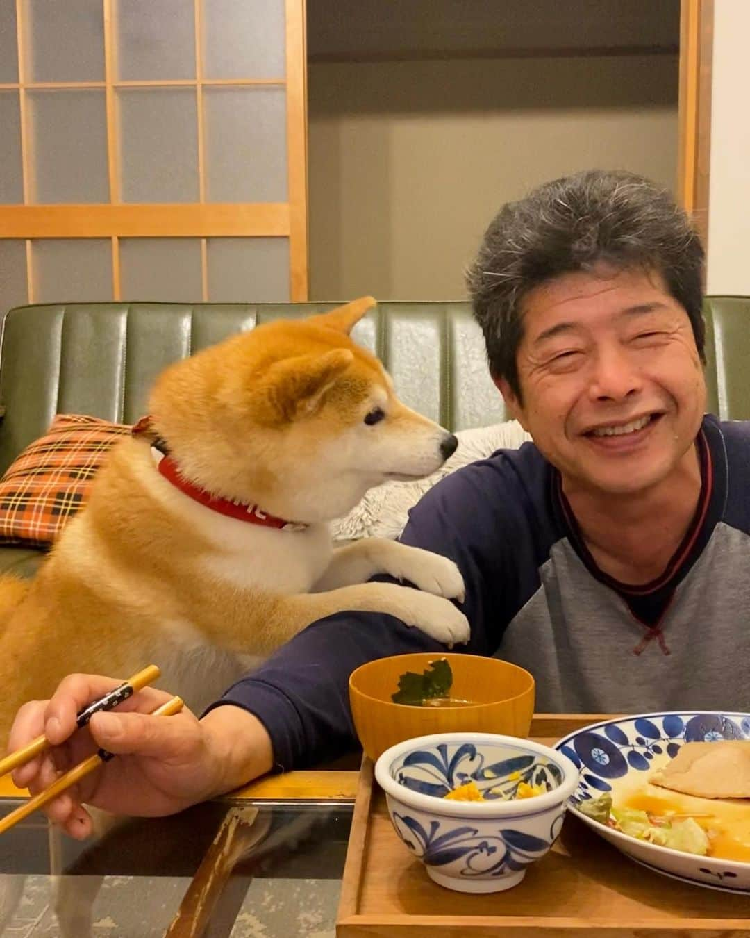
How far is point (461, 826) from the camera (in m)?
0.500
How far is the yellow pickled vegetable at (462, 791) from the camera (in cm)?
54.6
